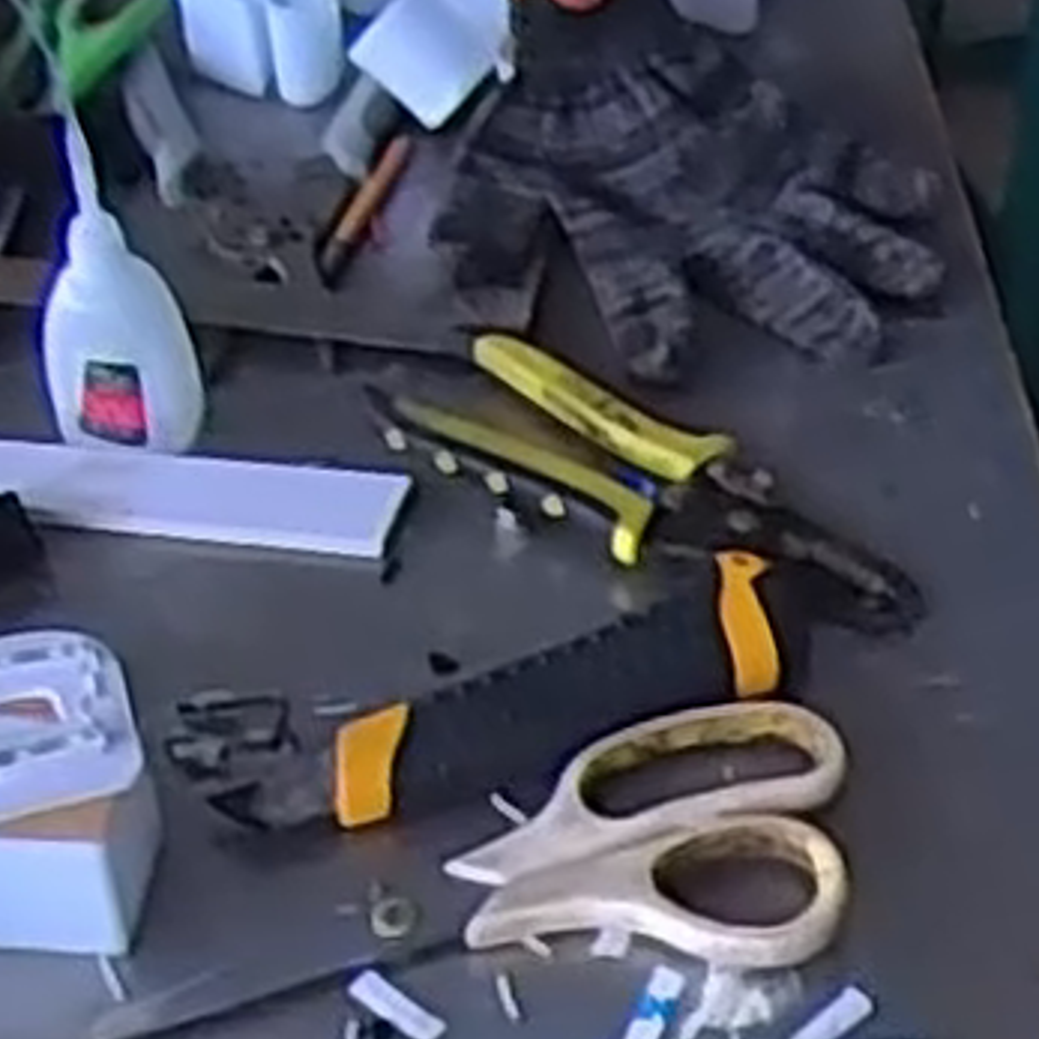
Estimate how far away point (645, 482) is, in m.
0.617
